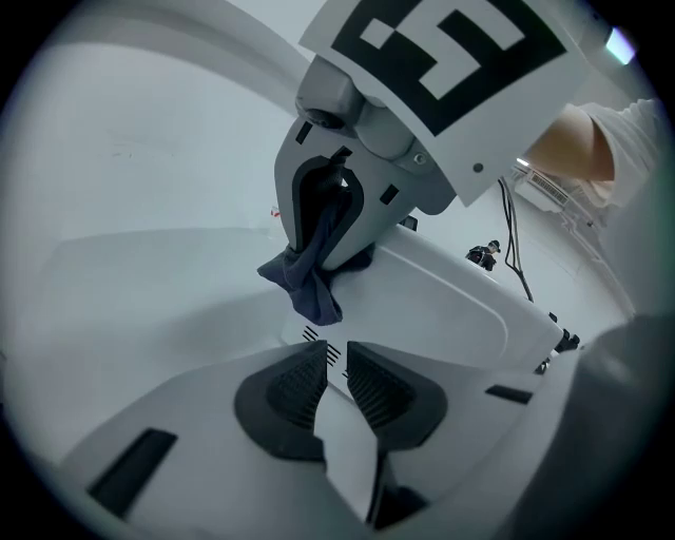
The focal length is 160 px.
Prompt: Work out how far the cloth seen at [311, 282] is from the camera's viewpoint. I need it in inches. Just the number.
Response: 5.2

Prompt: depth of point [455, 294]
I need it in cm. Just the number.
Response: 12.6

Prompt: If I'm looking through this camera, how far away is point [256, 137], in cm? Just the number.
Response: 49.8

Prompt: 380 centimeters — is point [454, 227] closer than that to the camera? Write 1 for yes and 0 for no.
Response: 1

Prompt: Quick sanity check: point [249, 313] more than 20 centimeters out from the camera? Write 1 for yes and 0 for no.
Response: 1

